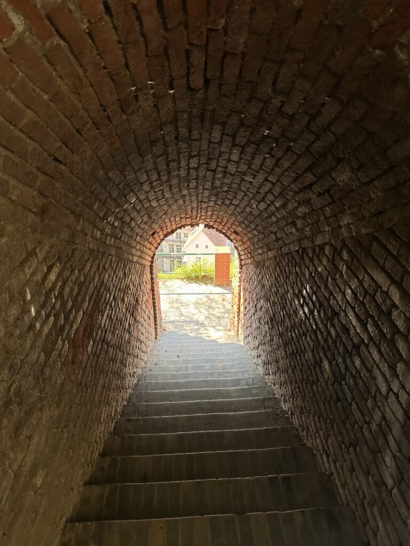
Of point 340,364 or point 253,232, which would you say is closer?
point 340,364

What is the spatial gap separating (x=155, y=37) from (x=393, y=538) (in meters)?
3.56

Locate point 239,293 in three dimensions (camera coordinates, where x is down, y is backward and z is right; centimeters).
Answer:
(59, -887, 100)

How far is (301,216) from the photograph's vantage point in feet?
11.1

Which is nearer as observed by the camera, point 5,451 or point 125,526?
point 5,451

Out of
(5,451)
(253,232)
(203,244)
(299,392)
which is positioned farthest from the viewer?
(203,244)

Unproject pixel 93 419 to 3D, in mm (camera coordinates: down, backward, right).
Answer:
(1552, -3279, -1174)

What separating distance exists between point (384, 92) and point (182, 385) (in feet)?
16.5

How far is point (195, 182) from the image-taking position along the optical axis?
4.37 metres

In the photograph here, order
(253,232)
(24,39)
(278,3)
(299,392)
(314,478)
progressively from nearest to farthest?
1. (24,39)
2. (278,3)
3. (314,478)
4. (299,392)
5. (253,232)

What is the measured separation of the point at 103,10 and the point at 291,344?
12.6 feet

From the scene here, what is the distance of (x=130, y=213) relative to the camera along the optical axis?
4.18 meters

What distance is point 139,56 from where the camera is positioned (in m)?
1.71

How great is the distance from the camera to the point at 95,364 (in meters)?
3.31

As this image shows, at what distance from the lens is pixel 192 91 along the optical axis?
7.21 ft

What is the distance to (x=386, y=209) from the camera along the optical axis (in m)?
2.01

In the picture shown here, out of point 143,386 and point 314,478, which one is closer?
point 314,478

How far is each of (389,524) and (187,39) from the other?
11.4 feet

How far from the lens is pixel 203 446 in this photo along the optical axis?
376 centimetres

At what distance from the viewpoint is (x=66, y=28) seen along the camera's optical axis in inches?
51.5

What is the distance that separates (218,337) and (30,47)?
9210 mm

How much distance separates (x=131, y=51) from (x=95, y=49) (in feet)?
0.73

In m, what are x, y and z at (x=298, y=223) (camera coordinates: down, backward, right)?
(-0.56, -3.54, 1.07)
